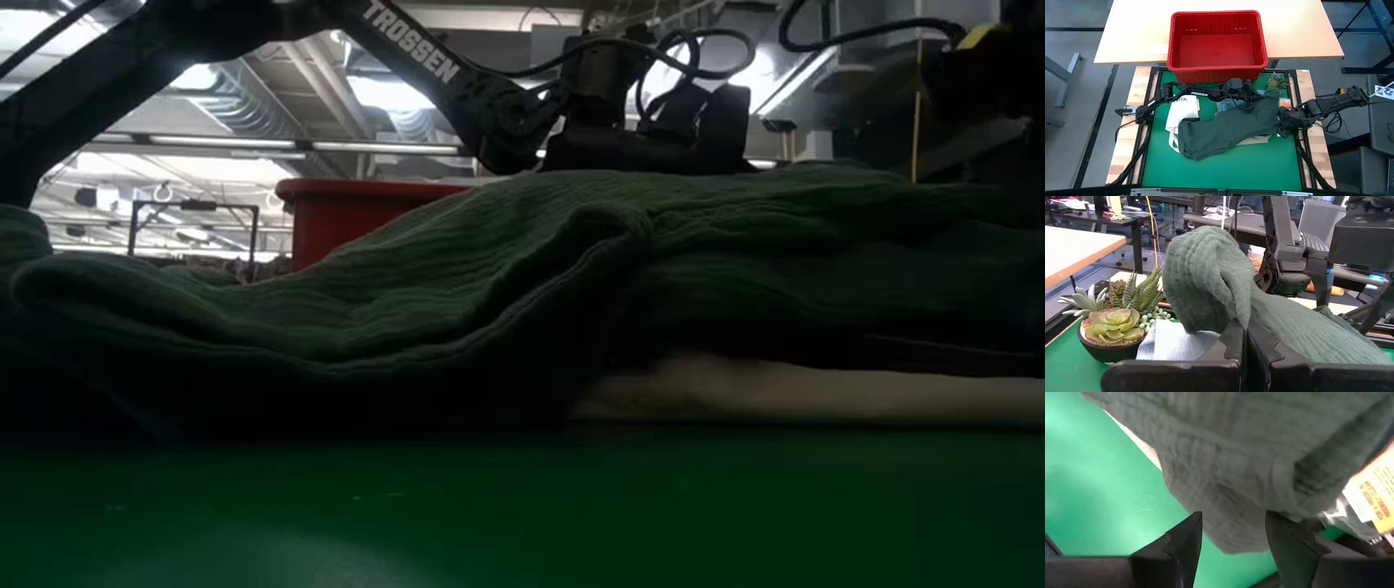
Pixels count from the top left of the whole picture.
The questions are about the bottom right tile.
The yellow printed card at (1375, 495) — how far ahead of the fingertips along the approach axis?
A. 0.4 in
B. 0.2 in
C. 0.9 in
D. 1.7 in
D
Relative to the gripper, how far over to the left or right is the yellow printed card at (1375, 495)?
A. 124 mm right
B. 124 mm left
A
